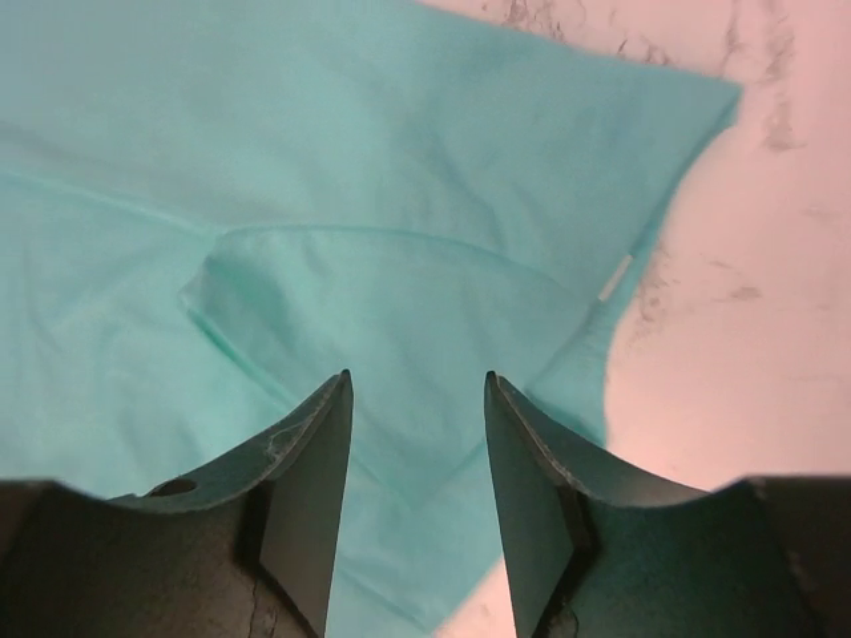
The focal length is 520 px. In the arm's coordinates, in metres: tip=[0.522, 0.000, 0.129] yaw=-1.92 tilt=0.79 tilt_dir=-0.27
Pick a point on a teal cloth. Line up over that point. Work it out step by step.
Teal cloth: pixel (263, 196)
Going straight down, the gripper lands at: (437, 341)
Gap right in the picture: about -0.090 m
Gap up in the picture: about 0.077 m
Picture right, in the arm's axes = (cos(yaw), sin(yaw)) = (cos(-1.92), sin(-1.92)) = (-0.342, -0.940)
Picture up, in the arm's axes = (-sin(yaw), cos(yaw)) = (0.940, -0.342)
Move = gap right * picture right + gap up * picture up = -0.090 * (-0.342, -0.940) + 0.077 * (0.940, -0.342) = (0.103, 0.058) m
Target = tip + move = (0.522, 0.000) + (0.103, 0.058) = (0.625, 0.058) m
Distance to move = sqrt(0.103^2 + 0.058^2) = 0.118 m
Lined up already (within 0.02 m)? 0.118 >= 0.02, so no
